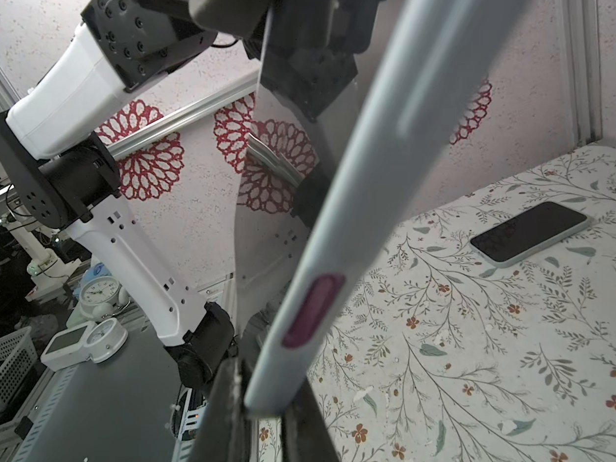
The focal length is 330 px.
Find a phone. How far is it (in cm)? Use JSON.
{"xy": [549, 222], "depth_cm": 51.0}
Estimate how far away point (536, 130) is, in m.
0.690
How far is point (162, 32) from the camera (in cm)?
20.4
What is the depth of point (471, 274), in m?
0.507
